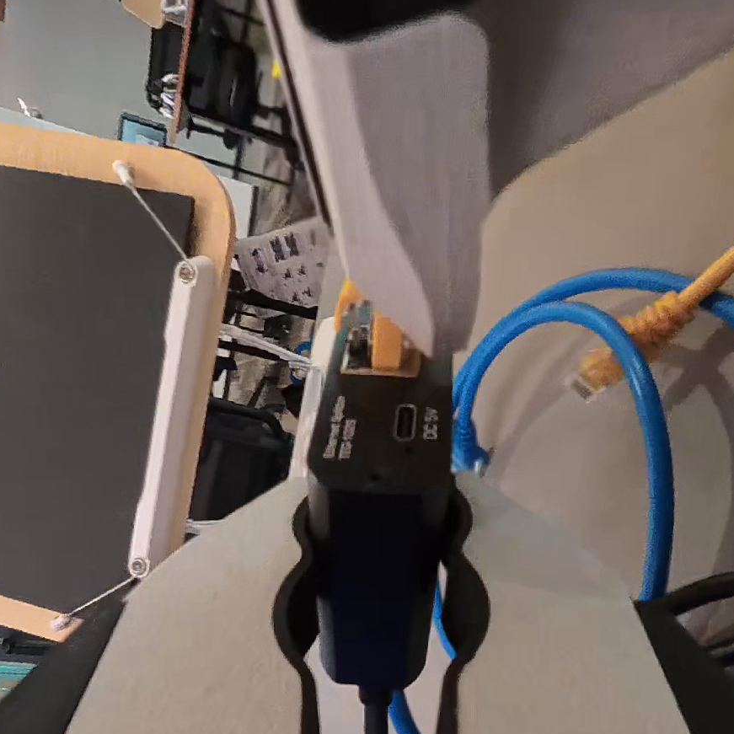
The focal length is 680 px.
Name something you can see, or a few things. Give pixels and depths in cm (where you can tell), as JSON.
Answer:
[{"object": "small black switch", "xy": [384, 428], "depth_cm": 10.4}, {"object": "looped blue cord", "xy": [659, 472]}]

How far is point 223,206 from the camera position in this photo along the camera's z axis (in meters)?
0.468

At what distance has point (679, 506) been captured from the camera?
7.32 inches

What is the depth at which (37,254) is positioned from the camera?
48.7 cm

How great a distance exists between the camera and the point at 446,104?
7.1cm

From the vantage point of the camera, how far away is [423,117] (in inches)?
2.79

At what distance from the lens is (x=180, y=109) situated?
4.433 meters
